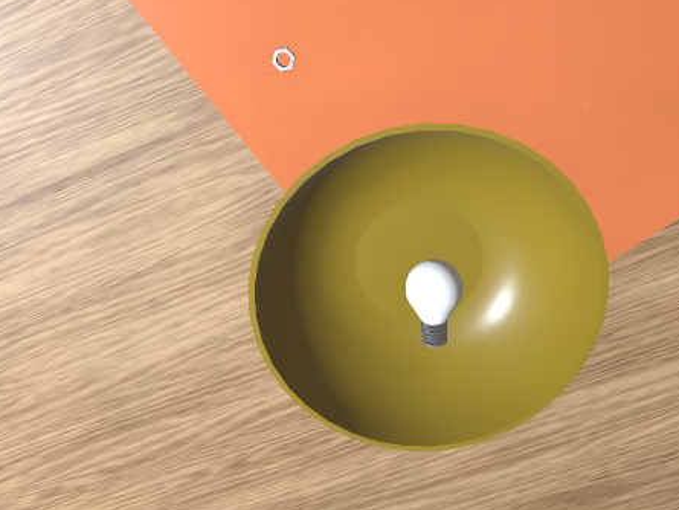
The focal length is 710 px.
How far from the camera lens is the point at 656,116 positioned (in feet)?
1.14

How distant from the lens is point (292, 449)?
0.43 m

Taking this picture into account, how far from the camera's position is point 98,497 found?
1.458 feet

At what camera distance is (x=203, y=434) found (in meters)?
0.42

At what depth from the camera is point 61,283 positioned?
39.1 cm

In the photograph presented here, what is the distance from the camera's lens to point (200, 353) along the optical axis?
0.41m

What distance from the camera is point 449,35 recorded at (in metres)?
0.34

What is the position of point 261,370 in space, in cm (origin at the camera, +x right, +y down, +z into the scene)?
(-4.5, 6.7, 40.8)

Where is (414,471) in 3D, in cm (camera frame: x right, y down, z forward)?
(4.6, 13.4, 43.1)

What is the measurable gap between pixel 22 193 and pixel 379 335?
20.2cm

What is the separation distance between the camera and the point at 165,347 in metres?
0.40

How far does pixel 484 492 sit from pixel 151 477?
20.8 cm

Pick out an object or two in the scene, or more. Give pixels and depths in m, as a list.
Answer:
- bowl [366,257]: 0.375 m
- nut [278,64]: 0.340 m
- bulb [434,298]: 0.349 m
